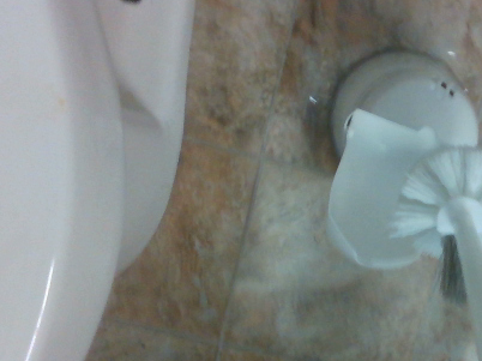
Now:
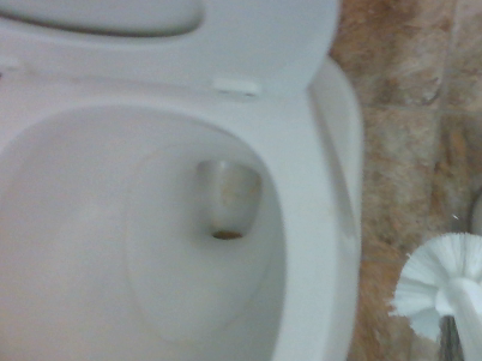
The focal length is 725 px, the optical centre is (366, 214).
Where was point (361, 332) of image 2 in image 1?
[174, 235]
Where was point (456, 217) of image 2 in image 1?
[313, 100]
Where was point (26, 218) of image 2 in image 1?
out of view
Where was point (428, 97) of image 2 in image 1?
out of view
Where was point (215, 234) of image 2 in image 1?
out of view
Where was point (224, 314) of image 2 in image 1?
out of view
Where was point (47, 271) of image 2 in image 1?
out of view
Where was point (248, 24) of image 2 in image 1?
out of view
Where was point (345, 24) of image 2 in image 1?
out of view
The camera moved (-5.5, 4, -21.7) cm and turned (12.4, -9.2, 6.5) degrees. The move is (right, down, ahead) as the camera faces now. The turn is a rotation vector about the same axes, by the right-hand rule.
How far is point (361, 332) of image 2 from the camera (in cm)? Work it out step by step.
In image 1: (174, 235)
Lens distortion: small
Corrected for the turn = (174, 235) rotated by (-12.4, 9.2, -6.5) degrees = (303, 408)
Disparity in y = 408 - 332 = 76 px
Pixels from centre = 408 - 214 = 194 px
Depth = (focal length × move down - pixels from centre × move ahead) / disparity = (725 × 4 - 194 × (-21.7)) / 76 = (2900 - (-4209.8)) / 76 = 7109.8 / 76 = 93.5 cm
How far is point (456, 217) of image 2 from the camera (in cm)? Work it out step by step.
In image 1: (313, 100)
Lens distortion: small
Corrected for the turn = (313, 100) rotated by (-12.4, 9.2, -6.5) degrees = (426, 258)
Disparity in y = 258 - 217 = 41 px
Pixels from centre = 258 - 214 = 44 px
Depth = (focal length × move down - pixels from centre × move ahead) / disparity = (725 × 4 - 44 × (-21.7)) / 41 = (2900 - (-954.8)) / 41 = 3854.8 / 41 = 94.0 cm
